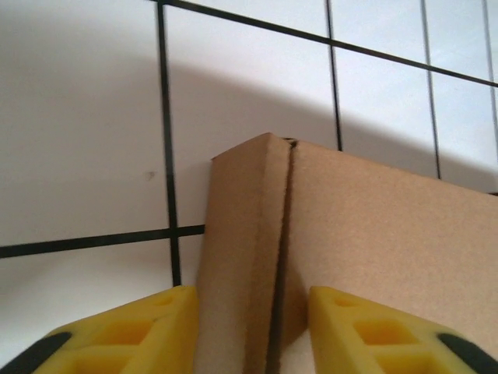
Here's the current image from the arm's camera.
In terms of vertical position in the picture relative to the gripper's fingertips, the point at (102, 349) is further down.
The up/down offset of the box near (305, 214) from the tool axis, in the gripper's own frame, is 2.2 cm up.
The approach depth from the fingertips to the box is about 1.4 cm.
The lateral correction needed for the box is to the right.
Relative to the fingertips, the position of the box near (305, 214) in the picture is higher.
